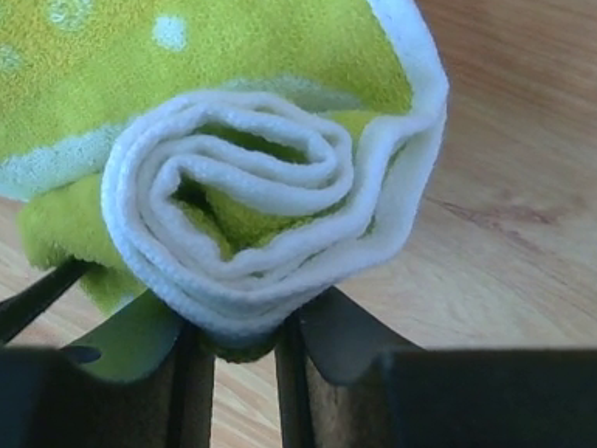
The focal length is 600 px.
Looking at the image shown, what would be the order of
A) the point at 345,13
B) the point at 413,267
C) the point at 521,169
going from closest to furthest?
the point at 345,13, the point at 521,169, the point at 413,267

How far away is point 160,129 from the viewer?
89mm

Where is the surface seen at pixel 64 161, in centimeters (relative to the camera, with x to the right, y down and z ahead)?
(-5.7, -1.5, 14.3)

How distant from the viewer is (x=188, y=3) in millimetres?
112

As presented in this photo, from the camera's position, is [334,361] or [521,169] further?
[521,169]

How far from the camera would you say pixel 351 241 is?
3.91 inches

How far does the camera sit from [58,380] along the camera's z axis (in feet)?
0.116

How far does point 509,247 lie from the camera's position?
5.50 inches

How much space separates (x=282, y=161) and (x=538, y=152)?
58mm

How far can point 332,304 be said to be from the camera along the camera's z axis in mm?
99

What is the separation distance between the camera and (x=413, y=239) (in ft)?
0.487

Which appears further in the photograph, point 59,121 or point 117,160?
point 59,121

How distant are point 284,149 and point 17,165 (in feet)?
0.279

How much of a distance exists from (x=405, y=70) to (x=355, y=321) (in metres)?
0.046

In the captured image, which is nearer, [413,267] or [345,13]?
[345,13]

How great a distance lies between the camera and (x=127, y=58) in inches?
4.81

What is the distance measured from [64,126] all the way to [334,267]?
0.079m

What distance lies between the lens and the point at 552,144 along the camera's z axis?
4.73 inches

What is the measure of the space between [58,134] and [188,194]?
0.063m

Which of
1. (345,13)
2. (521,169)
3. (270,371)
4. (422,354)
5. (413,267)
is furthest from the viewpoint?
(270,371)

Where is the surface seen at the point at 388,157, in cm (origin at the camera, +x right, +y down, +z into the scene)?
(1.5, -1.1, 10.1)

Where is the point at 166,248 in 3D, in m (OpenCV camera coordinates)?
(-0.020, 0.004, 0.089)
